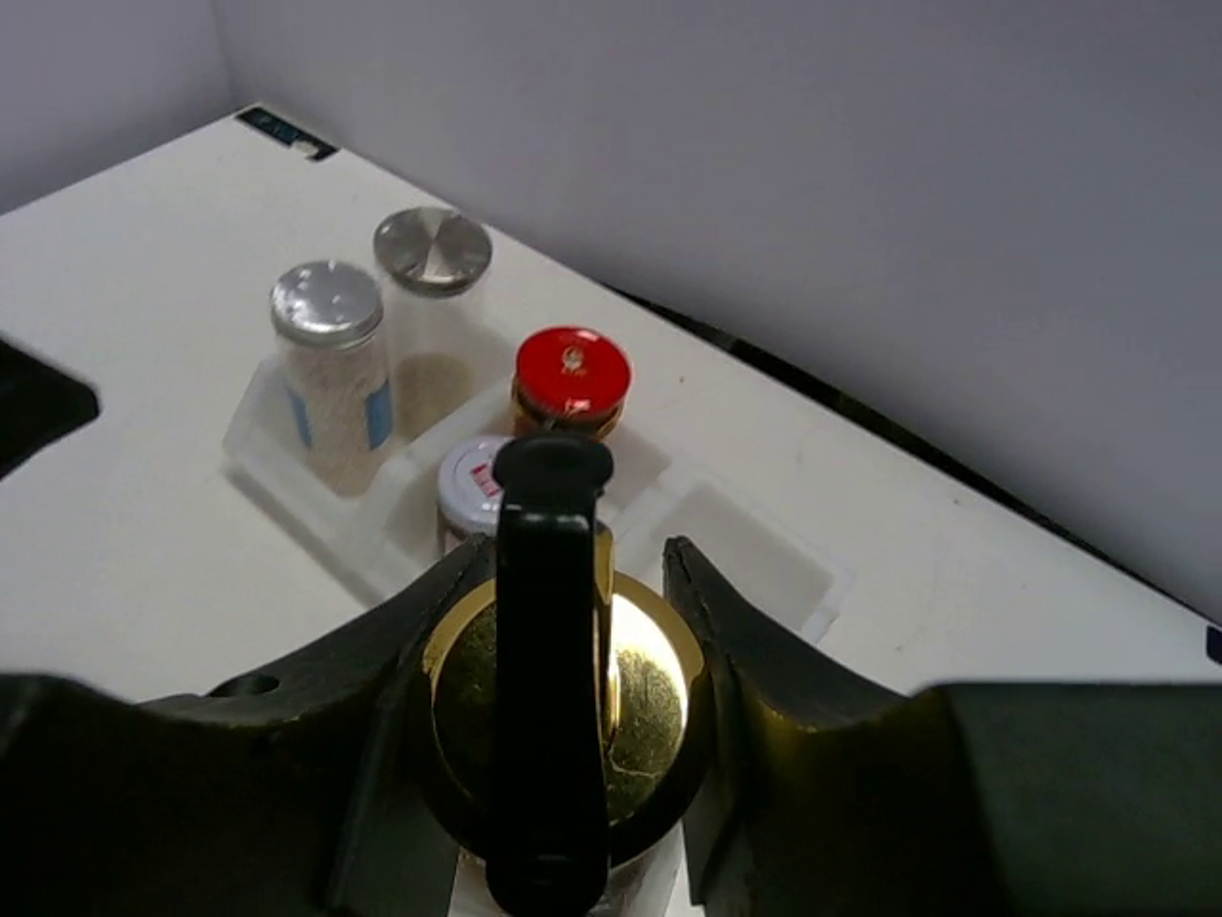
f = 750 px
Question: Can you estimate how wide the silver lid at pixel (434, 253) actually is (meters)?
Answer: 0.068 meters

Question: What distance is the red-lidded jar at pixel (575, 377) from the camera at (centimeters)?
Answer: 41.7 centimeters

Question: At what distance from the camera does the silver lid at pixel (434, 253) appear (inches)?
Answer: 17.0 inches

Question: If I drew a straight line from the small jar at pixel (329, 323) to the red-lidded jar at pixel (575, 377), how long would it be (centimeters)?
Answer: 13.3 centimeters

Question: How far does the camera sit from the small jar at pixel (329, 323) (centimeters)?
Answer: 38.9 centimeters

